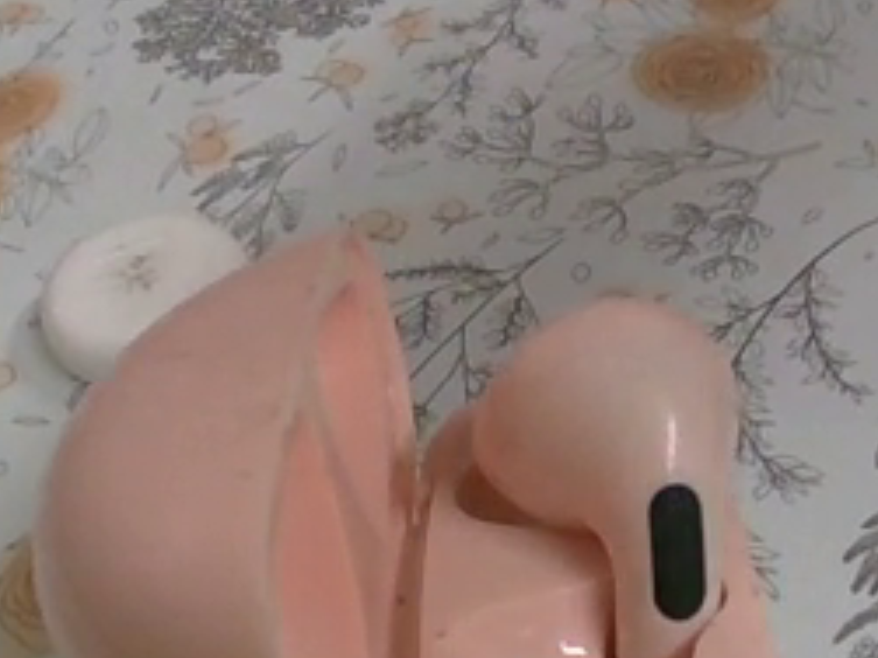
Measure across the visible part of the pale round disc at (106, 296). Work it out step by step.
True size ≈ 4.7 cm
Opposite edges: (45, 346), (204, 219)
Size in the image = √((204 - 45)² + (346 - 219)²) = 203 px
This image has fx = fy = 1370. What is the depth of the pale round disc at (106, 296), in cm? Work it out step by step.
Distance = focal length × true size / size in the image = 1370 × 4.7 / 203 = 31.7 cm
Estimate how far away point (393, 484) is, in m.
0.09
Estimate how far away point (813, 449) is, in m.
0.30
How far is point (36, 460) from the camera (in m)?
0.30
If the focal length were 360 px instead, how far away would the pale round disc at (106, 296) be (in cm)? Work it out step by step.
Distance = focal length × true size / size in the image = 360 × 4.7 / 203 = 8.3 cm
